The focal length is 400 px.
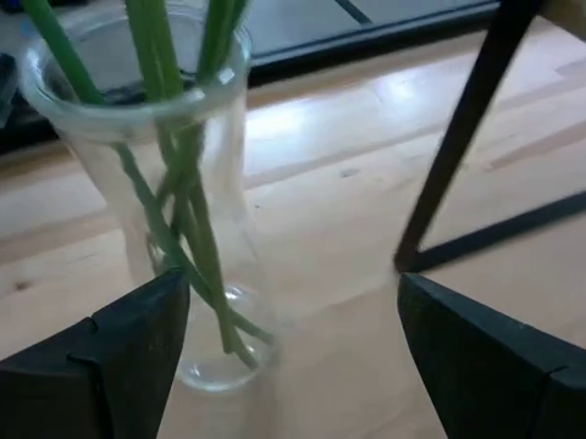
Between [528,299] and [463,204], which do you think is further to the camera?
[463,204]

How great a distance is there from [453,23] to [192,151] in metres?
0.344

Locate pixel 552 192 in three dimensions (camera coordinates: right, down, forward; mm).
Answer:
(156, -16, 248)

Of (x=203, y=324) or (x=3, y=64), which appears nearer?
(x=203, y=324)

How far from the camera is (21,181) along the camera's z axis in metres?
0.244

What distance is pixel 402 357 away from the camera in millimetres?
184

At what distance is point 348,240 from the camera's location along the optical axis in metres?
0.223

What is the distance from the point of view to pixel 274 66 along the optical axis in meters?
0.307

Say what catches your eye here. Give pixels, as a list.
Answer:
- clear glass vase (158,183)

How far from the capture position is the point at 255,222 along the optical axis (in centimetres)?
23.0

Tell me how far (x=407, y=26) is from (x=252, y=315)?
0.920ft

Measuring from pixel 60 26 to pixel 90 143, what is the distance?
0.084 ft

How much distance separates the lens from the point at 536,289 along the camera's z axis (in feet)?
0.684

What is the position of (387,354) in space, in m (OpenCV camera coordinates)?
(0.043, 0.062, 0.185)

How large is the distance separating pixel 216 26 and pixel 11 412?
7.1cm

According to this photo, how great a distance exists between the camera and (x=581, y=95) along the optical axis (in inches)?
12.08

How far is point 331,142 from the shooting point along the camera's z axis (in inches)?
10.68

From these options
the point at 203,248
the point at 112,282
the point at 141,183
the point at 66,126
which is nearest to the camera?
the point at 66,126
